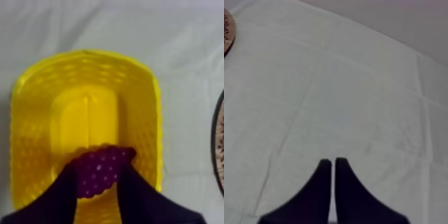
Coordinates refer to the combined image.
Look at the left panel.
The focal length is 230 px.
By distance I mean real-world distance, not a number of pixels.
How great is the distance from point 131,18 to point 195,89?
0.177 metres

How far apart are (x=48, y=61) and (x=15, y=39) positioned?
6.61 inches

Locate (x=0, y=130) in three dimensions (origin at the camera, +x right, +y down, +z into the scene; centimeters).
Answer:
(-19.5, 3.2, 37.3)

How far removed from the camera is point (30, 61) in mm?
392

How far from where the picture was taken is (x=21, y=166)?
0.278 m

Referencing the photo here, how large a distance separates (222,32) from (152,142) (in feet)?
0.937

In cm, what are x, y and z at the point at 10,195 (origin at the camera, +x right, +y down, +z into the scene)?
(-17.6, 14.8, 35.7)

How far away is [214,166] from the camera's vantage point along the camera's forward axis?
375 millimetres

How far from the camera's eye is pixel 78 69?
0.320m

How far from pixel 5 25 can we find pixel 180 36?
339 mm

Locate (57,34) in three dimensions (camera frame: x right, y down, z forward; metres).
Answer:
(-0.100, -0.144, 0.404)

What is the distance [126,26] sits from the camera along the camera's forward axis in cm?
41.0

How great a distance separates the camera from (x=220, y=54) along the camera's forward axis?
15.86 inches

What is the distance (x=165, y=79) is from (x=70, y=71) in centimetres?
17.1

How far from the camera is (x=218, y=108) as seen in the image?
0.388 meters

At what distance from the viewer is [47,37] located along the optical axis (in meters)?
0.402

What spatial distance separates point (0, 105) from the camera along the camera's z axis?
0.378 meters

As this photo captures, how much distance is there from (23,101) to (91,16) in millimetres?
224
